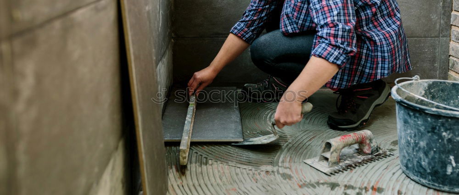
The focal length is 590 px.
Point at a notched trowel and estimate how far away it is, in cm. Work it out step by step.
Position in the image: (348, 154)
Edges: (304, 162), (391, 153)
Size in pixels = √((391 - 304)² + (162 - 153)²) = 87 px
True size ≈ 26.6 cm
Distance from the camera = focal length × true size / size in pixels = 590 × 26.6 / 87 = 180.4 cm
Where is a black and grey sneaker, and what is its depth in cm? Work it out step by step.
Position in the image: (358, 104)
Edges: (330, 127), (386, 83)
Size in pixels = √((386 - 330)² + (127 - 83)²) = 71 px
True size ≈ 24.7 cm
Distance from the camera = focal length × true size / size in pixels = 590 × 24.7 / 71 = 205.3 cm
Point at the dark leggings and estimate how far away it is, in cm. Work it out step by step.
Position in the image: (282, 53)
Edges: (251, 58), (311, 49)
Size in pixels = √((311 - 251)² + (58 - 49)²) = 61 px
True size ≈ 20.7 cm
Distance from the camera = focal length × true size / size in pixels = 590 × 20.7 / 61 = 200.2 cm
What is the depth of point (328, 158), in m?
1.764
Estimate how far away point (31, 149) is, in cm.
108.4
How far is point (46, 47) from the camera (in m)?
1.104
